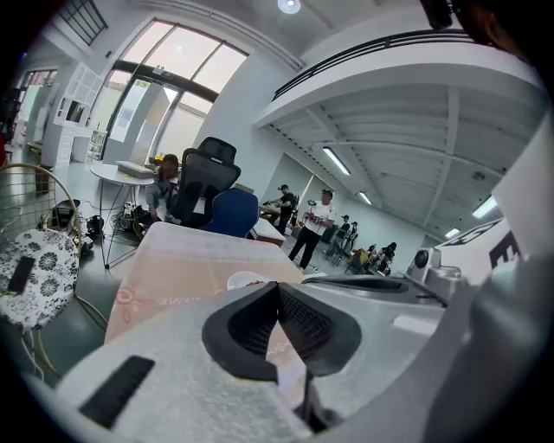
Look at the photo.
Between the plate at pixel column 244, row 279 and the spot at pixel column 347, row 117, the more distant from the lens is the spot at pixel column 347, row 117.
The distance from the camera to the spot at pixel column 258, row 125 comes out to 300 cm.
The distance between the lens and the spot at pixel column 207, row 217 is 108 cm.
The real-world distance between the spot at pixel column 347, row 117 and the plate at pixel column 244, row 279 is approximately 267 cm.
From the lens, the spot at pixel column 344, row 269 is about 391 cm away.
